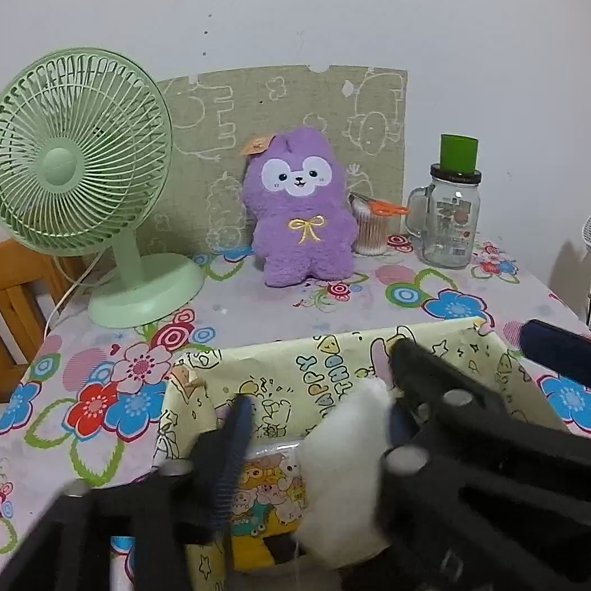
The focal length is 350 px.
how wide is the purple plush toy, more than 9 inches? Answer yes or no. No.
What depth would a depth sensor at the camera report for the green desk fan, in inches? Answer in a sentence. The range from the camera to the green desk fan is 8.6 inches.
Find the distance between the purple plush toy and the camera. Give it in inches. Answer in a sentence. From the lens, the purple plush toy is about 16.2 inches away.
